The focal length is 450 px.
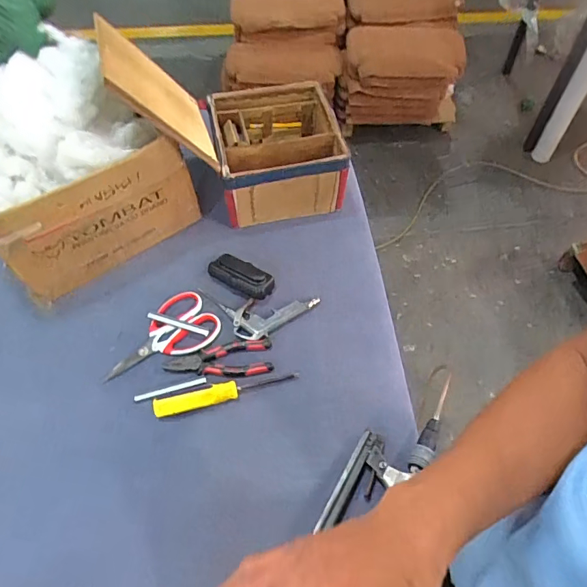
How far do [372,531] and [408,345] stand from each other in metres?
1.256

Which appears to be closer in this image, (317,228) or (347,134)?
(317,228)

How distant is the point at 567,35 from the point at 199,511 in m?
1.754

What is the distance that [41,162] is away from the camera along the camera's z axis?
0.617 metres

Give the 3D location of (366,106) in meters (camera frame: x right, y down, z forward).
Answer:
(0.293, -0.753, 1.797)

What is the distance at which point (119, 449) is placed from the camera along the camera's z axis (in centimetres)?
59.4

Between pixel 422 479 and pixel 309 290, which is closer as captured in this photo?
pixel 422 479

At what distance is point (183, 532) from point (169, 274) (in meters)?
0.377

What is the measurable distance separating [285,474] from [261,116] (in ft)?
2.064

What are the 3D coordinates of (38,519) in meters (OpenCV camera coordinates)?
(-0.312, 0.277, 0.545)

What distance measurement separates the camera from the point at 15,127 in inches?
23.55

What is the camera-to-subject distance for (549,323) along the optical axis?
149.5 cm

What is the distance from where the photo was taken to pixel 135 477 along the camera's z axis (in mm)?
577

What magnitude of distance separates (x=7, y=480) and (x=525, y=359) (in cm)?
142.0

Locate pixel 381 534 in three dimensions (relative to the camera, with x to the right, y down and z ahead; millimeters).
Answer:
(52, 143, 265)

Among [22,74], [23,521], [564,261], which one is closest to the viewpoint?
[23,521]

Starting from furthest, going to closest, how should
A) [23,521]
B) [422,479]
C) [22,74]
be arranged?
[22,74] > [23,521] > [422,479]

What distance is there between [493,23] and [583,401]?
2064 mm

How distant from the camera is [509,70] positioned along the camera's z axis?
6.925 feet

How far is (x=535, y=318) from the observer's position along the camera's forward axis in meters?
1.523

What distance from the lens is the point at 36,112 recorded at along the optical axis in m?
0.615

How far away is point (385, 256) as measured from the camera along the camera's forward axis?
170.0cm

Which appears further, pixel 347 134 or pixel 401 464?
pixel 347 134
